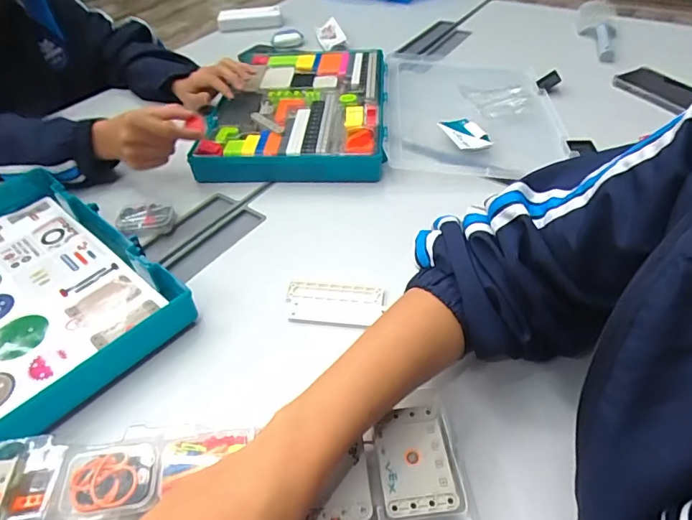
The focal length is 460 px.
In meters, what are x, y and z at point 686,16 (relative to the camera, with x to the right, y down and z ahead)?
(1.590, -1.138, 2.169)

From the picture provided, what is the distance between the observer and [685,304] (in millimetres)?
176

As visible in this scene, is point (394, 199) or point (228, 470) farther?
point (394, 199)

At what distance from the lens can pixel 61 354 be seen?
17.22 inches

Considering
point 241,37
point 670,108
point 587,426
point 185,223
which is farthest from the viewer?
point 241,37

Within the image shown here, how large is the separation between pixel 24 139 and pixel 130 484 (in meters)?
0.498

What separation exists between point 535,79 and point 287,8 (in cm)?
63.1

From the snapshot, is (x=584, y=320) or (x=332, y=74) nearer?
(x=584, y=320)

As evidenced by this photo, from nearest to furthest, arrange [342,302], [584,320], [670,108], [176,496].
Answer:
[176,496] < [584,320] < [342,302] < [670,108]

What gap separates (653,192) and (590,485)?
0.154 meters

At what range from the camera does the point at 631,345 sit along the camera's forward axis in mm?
186

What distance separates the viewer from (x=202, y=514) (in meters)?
0.255

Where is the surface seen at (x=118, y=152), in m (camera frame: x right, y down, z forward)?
(-0.284, -0.134, 0.581)

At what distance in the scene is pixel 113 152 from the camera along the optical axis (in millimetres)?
588

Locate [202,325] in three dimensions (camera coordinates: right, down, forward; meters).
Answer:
(-0.143, 0.066, 0.464)

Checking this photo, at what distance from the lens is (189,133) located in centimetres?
57.8

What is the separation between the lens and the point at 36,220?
1.935 ft

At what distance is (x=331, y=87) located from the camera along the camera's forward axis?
742 millimetres

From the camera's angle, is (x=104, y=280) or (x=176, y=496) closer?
(x=176, y=496)

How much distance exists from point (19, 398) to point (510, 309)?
0.419 metres

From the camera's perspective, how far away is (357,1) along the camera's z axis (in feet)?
3.752

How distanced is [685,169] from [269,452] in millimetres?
269

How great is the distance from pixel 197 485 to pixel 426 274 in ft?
0.718
